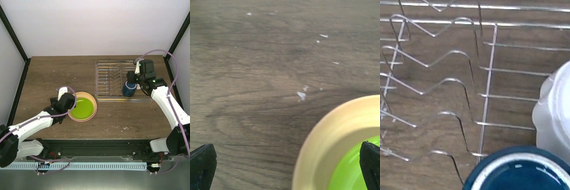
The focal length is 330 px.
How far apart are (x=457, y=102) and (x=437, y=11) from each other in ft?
0.417

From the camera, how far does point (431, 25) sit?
0.403 m

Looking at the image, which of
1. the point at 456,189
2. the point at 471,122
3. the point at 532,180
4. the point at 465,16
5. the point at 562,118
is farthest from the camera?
the point at 465,16

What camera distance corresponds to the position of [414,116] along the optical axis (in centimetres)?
35.6

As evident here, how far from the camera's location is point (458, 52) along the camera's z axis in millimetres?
381

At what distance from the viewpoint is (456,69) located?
37.4 cm

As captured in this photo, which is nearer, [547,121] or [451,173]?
[547,121]

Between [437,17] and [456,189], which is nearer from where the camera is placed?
[456,189]

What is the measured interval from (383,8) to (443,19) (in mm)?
85

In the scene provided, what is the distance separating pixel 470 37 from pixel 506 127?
0.391ft

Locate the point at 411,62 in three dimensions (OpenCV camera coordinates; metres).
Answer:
(-0.076, -0.038, 0.385)

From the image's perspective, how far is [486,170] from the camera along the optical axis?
21.1 centimetres

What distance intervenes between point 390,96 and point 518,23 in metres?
0.172

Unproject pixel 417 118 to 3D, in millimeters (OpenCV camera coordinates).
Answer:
(-64, 25, 355)

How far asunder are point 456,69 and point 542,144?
13.7 cm

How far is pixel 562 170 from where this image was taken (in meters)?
0.209

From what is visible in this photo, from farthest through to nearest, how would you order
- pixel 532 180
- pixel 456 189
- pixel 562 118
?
pixel 456 189 > pixel 562 118 > pixel 532 180

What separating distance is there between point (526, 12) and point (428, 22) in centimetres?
12.2

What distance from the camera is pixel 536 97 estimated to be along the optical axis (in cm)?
34.9

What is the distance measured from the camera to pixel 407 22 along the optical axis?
0.409 m

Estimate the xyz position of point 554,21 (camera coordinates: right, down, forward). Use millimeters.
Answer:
(93, -86, 384)

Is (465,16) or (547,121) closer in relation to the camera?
(547,121)

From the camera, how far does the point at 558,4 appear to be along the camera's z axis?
1.290ft
